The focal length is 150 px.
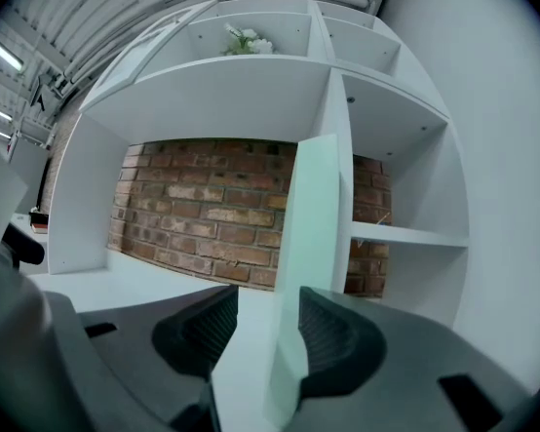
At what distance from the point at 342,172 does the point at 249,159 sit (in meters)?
0.38

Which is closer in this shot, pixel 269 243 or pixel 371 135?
pixel 371 135

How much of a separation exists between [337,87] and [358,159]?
36.1 centimetres

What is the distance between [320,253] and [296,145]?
445mm

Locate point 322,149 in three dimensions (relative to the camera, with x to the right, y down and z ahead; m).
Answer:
(0.044, -0.056, 0.115)

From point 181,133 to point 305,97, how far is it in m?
0.38

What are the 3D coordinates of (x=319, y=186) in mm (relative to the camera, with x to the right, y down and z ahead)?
(39, -23, 113)

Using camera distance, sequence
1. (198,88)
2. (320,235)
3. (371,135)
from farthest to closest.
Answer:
(371,135), (198,88), (320,235)

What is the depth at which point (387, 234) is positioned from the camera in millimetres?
133

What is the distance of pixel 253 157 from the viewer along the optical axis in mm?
468

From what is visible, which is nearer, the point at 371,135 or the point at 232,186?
the point at 371,135

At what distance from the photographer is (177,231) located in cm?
45.1

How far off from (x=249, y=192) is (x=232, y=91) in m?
0.28

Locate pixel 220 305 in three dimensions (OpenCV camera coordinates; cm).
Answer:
(-2.8, 5.1, 7.4)

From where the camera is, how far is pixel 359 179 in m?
0.45

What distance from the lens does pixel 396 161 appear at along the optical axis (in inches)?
13.35

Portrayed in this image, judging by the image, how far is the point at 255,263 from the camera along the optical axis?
43.1 cm

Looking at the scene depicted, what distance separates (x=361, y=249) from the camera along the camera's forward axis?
425 millimetres

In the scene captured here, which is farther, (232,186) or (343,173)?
(232,186)

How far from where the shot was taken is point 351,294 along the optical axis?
409 millimetres

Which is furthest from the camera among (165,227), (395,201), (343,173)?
(165,227)

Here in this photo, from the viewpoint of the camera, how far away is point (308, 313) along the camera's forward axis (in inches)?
3.49

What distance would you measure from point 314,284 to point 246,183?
0.40m
